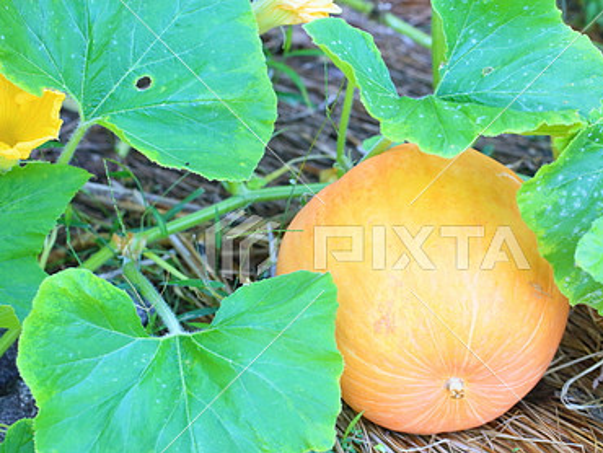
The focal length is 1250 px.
How wide must the gripper open to fit around the pumpkin at (431, 287)?
A) 243 millimetres B) 113 millimetres
Answer:
A) 243 millimetres
What's the distance to the pumpkin at (431, 287) from the camera position?
A) 1045 millimetres B) 549 millimetres
Answer:
A) 1045 millimetres
Which one is less deep in the scene, the leaf stem at (206, 217) or the large lobed leaf at (181, 387)?
A) the leaf stem B) the large lobed leaf
Answer:
B) the large lobed leaf
